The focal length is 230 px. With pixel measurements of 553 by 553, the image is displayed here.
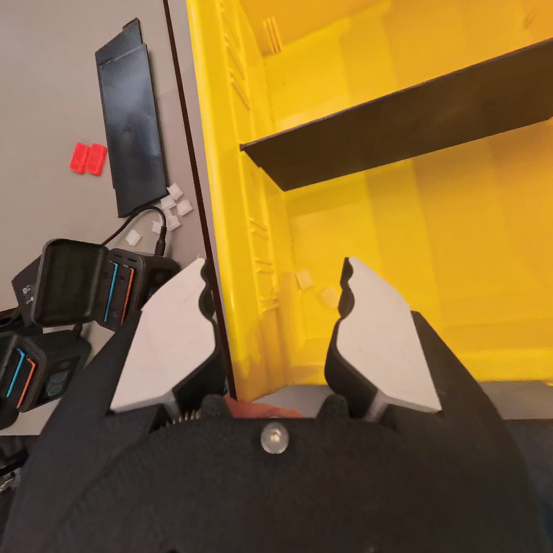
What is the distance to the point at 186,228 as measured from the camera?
253 mm

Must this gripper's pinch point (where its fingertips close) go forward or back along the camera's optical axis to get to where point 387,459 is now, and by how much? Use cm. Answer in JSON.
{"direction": "back", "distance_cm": 9.7}

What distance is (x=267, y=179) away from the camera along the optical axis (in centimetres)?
17.1

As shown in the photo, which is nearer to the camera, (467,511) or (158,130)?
(467,511)

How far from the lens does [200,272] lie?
10.9 centimetres

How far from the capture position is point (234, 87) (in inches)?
5.74

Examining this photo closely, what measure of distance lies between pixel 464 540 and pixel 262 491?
0.108ft

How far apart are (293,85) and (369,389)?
245mm

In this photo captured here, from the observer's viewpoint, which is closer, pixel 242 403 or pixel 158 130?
pixel 242 403

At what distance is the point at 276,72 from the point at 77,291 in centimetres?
27.1

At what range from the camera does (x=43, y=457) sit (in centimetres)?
4.9

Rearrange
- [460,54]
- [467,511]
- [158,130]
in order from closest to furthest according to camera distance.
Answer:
1. [467,511]
2. [460,54]
3. [158,130]

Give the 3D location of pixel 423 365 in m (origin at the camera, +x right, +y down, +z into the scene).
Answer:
(0.043, 0.026, 0.068)

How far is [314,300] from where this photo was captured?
0.20 metres

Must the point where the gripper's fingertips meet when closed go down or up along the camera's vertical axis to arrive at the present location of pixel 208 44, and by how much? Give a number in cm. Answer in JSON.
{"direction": "up", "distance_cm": 11.6}

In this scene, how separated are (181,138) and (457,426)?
1.032ft

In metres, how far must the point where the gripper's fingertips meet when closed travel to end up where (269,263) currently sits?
0.01

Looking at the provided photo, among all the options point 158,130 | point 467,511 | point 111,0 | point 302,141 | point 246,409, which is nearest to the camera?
point 467,511

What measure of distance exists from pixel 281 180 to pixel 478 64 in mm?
118

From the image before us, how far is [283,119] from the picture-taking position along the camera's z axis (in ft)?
0.68

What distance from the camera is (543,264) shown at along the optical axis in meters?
0.15

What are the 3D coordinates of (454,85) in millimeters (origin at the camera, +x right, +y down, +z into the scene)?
(86, -93, 112)

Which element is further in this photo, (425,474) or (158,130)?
(158,130)

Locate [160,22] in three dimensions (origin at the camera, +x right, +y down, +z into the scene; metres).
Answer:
(-0.133, -0.293, 0.268)

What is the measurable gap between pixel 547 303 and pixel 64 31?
60.0 cm

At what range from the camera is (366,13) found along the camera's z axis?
0.19 meters

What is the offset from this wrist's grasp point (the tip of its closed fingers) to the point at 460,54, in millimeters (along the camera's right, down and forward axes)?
(133, -151, 26)
